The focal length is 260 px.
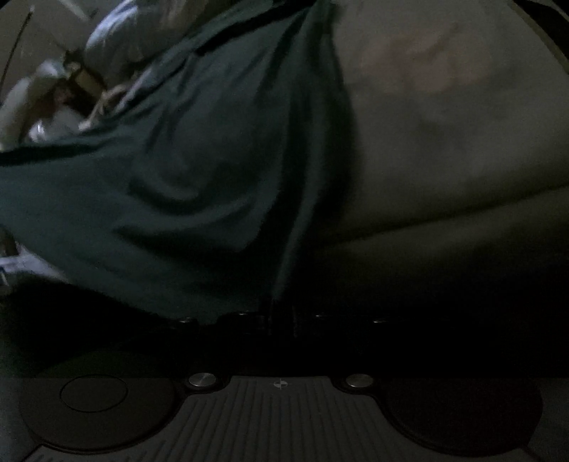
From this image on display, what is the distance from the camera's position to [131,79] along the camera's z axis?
0.663 metres

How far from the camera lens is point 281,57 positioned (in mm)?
208

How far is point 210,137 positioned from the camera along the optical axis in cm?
20.5

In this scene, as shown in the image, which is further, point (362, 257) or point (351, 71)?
point (351, 71)

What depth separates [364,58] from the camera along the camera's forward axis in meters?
0.155

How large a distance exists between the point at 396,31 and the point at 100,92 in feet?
5.398

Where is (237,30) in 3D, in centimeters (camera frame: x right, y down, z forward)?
(-6.5, -32.3, 31.6)

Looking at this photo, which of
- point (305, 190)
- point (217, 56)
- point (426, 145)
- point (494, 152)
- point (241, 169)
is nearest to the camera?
point (494, 152)

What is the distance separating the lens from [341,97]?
0.503 feet

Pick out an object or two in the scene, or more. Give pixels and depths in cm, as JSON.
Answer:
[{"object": "pale cover", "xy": [444, 124], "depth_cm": 11.2}]

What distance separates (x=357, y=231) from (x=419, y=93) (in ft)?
0.300

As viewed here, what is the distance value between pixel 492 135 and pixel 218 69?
290mm

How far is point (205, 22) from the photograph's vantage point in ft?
1.890

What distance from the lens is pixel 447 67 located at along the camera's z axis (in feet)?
0.387

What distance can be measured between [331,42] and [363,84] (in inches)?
3.15

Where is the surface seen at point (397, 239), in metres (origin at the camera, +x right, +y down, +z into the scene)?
(0.059, 0.001, 0.123)

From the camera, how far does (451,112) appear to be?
110mm

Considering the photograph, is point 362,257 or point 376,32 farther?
point 376,32
